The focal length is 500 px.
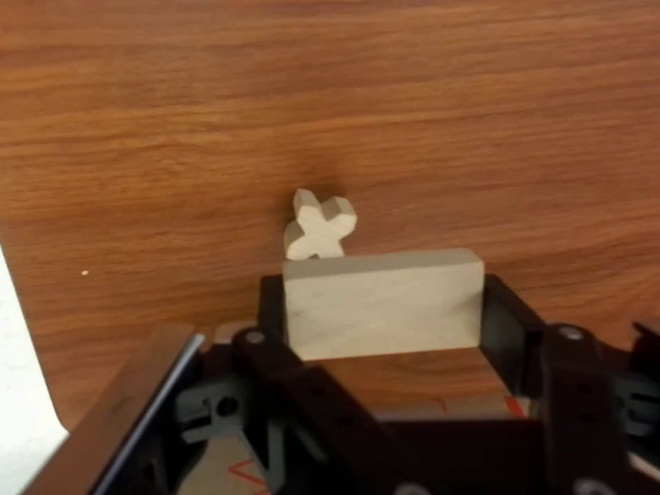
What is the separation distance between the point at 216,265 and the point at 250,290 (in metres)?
0.020

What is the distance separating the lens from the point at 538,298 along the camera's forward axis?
253mm

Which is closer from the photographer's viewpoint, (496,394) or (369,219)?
(369,219)

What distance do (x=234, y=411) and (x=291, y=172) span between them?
0.122 metres

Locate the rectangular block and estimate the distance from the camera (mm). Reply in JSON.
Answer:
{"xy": [385, 306], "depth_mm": 145}

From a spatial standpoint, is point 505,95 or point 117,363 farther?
point 117,363

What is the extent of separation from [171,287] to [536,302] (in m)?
0.176

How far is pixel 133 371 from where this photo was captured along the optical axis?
105 mm

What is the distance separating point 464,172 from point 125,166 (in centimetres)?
14.5

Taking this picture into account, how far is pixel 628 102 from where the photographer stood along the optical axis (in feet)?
0.721

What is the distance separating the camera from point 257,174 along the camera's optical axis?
214 millimetres

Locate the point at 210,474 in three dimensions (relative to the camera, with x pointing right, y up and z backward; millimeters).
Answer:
(-60, -114, -250)

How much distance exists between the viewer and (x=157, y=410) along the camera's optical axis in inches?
3.67

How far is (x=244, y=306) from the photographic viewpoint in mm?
237

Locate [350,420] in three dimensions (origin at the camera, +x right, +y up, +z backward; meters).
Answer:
(0.003, -0.030, -0.087)

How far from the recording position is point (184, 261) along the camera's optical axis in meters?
0.226

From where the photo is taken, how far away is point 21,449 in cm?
117.3

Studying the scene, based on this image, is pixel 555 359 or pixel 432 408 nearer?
pixel 555 359
